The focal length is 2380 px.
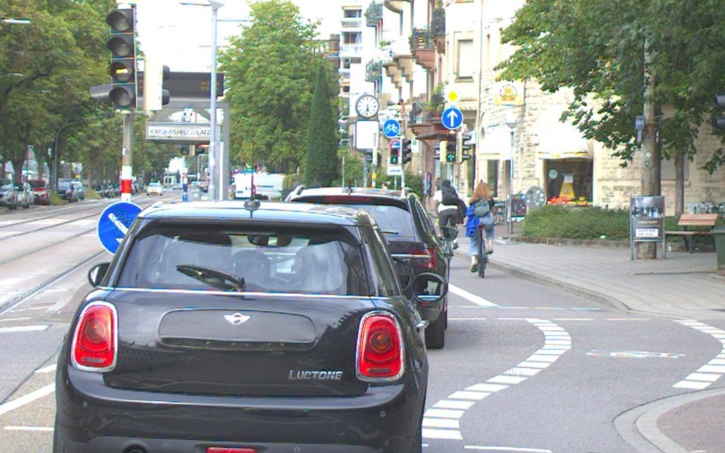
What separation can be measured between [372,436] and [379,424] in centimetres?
6

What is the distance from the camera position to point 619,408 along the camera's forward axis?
57.4 feet

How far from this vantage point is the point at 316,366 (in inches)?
403

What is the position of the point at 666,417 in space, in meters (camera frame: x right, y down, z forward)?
(2.18, 1.36, 17.03)

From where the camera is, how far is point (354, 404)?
10.2 meters

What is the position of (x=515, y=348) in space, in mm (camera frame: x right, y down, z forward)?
(1412, 1118, 21935)

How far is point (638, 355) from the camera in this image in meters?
21.5

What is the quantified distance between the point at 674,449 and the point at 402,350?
16.7 feet

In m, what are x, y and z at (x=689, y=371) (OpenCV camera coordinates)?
(2.82, 1.25, 20.53)

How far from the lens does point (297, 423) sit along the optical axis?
33.3ft

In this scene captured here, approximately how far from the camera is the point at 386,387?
402 inches

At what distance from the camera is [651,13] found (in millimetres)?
42078

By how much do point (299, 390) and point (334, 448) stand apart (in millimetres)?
291

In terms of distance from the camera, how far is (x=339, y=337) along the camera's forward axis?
1004 centimetres

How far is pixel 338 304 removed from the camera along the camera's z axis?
33.7ft
